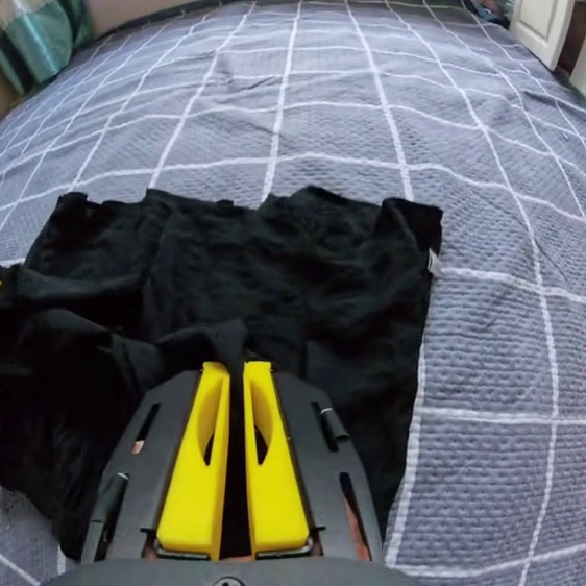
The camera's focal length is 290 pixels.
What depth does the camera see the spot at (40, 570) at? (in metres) 0.13m.
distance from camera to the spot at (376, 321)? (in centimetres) 22cm.
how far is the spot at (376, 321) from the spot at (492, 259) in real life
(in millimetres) 162mm.
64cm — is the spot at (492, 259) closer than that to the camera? Yep.
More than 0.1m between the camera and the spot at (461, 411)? Yep.
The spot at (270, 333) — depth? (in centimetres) 22cm.
